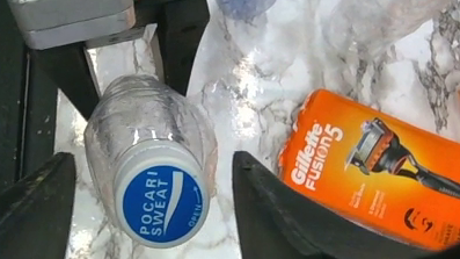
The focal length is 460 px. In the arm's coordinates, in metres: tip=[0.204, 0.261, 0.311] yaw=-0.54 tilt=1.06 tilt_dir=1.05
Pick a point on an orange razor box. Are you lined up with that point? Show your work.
Orange razor box: at (403, 181)
Where the gripper would land, going straight down: (152, 163)
Offset right in the picture: about 0.210 m
Offset up in the picture: about -0.004 m
Picture right, in the arm's axes = (cos(yaw), sin(yaw)) = (cos(-0.54), sin(-0.54)) = (0.858, -0.514)
Picture up, in the arm's axes = (-sin(yaw), cos(yaw)) = (0.514, 0.858)
Move = offset right * picture right + offset up * picture up = 0.210 * (0.858, -0.514) + (-0.004) * (0.514, 0.858) = (0.178, -0.111) m
New position = tip + move = (0.204, 0.261) + (0.178, -0.111) = (0.382, 0.150) m
Distance to move = sqrt(0.178^2 + (-0.111)^2) = 0.210 m
Lined up (within 0.02 m)? 0.210 >= 0.02, so no
